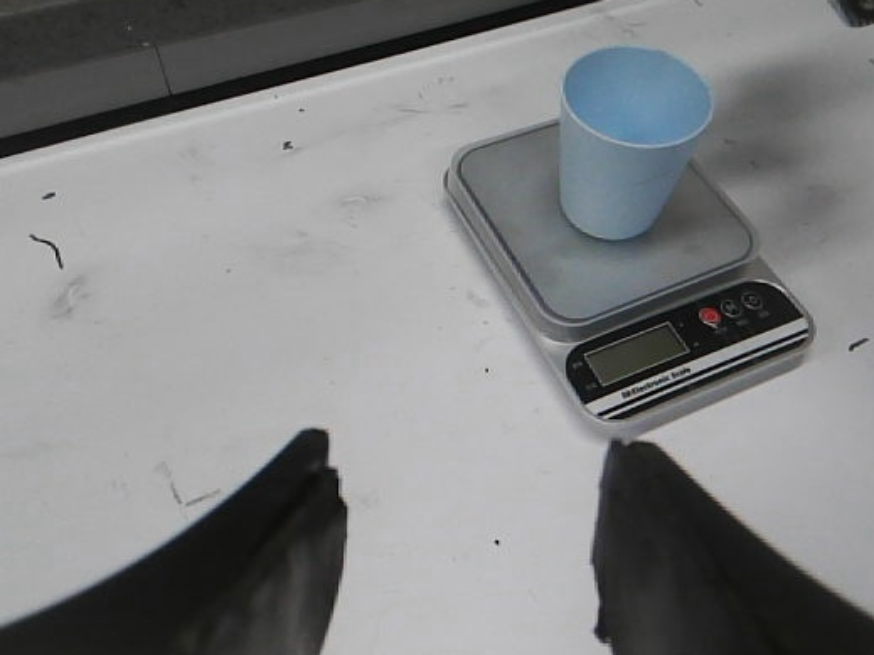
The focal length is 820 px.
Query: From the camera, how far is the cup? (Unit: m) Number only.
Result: 0.450
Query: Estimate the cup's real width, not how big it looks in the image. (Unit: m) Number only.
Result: 0.070
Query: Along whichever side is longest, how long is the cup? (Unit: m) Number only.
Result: 0.099
